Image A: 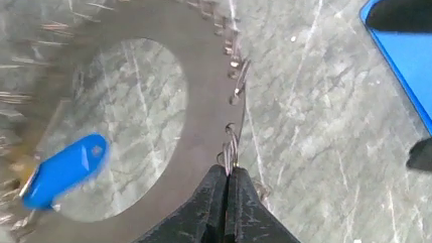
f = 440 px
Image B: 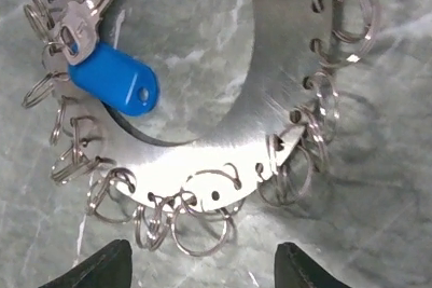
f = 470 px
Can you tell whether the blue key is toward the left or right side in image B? left
